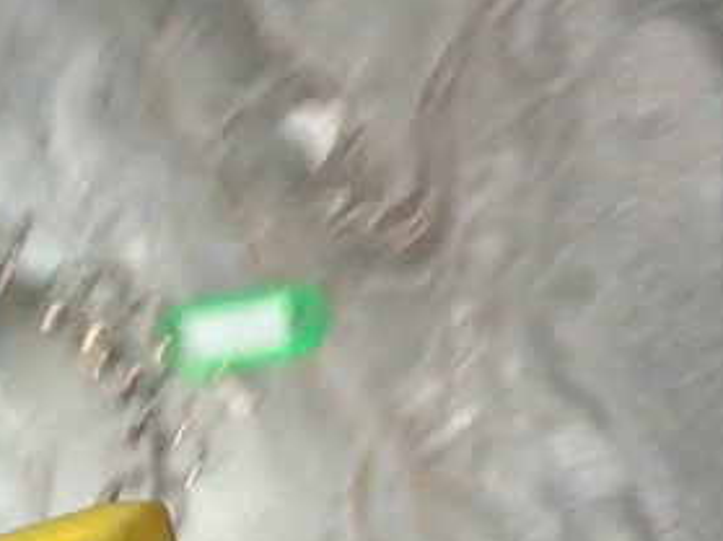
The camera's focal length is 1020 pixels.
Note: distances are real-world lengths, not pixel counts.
<question>The spot at pixel (x=436, y=534) to the spot at pixel (x=120, y=164), how far?</question>
<answer>They're about 5.9in apart.</answer>
<question>Identify whichever of the spot at pixel (x=605, y=73) and the spot at pixel (x=690, y=451) lies farther from the camera.</question>
<answer>I think the spot at pixel (x=605, y=73).</answer>
<question>Can you tell how far the spot at pixel (x=408, y=508) is from the camera?</question>
<answer>I'd estimate 11.2in.</answer>
<question>How far is the spot at pixel (x=408, y=508) from the spot at pixel (x=509, y=428)?</question>
<answer>approx 1.4in</answer>
<question>Compute the depth of the spot at pixel (x=120, y=164) in camera coordinates.</question>
<answer>13.1in or so.</answer>
<question>How far from the camera would you say the spot at pixel (x=436, y=534) is?</question>
<answer>It's about 11.1in away.</answer>
<question>Where along the depth axis is the spot at pixel (x=211, y=166), counting from the camera?</question>
<answer>Approximately 12.9in.</answer>
